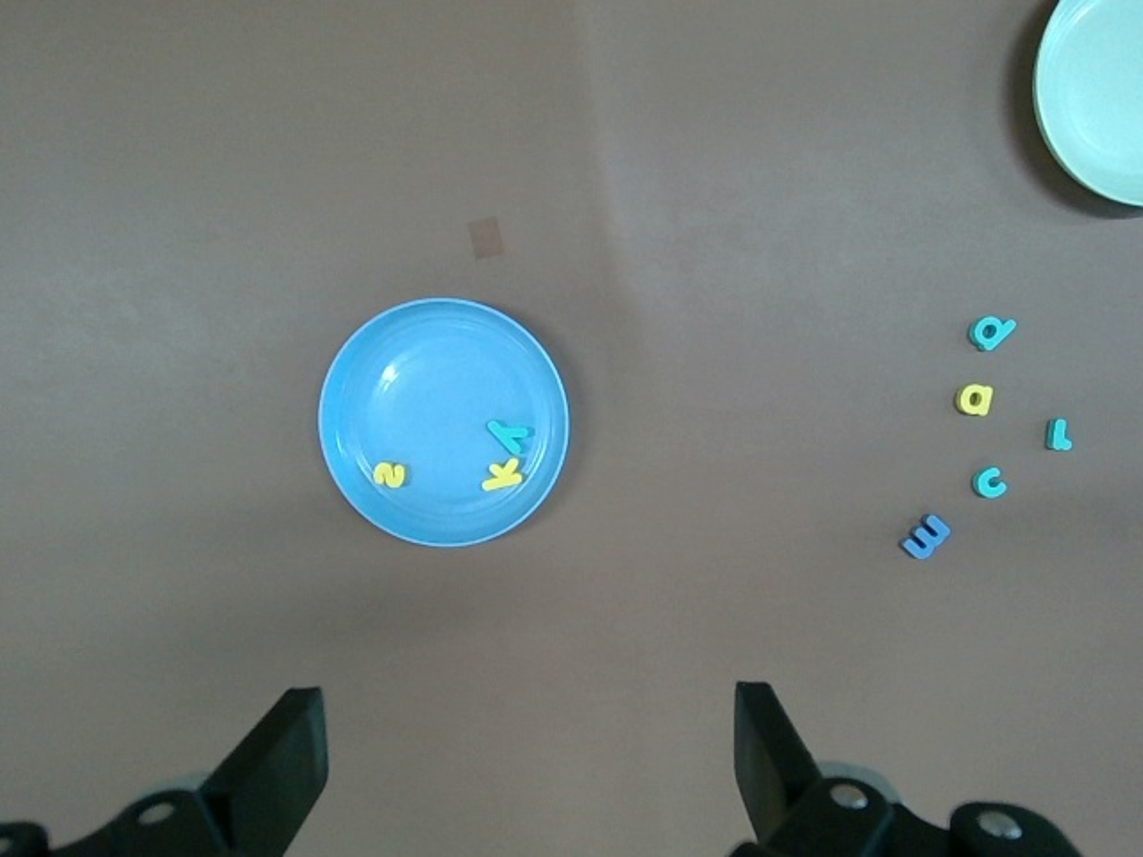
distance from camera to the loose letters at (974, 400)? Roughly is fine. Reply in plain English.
Its depth is about 57 cm.
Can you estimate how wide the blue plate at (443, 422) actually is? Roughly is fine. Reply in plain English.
My estimate is 20 cm.
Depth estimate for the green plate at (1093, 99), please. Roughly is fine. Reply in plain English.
54 cm from the camera.
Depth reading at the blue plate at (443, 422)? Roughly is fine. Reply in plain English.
57 cm from the camera.
